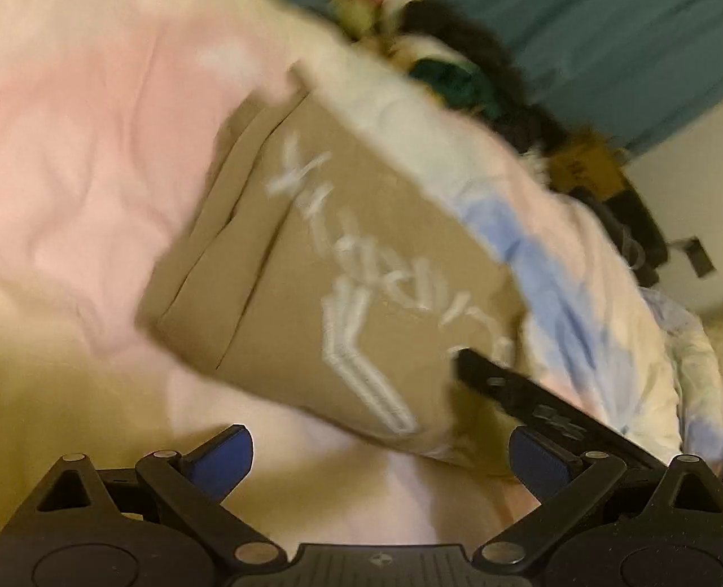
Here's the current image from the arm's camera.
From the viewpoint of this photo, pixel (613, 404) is 49.7 centimeters away.
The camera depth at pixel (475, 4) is 118.1 centimeters.
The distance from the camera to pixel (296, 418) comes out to 19.5 centimeters.
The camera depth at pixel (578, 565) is 4.8 centimeters.
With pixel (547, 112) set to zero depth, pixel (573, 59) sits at -26.9 centimeters.
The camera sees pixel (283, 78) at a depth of 33.1 centimeters.
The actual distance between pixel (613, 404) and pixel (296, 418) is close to 50.0 centimeters.
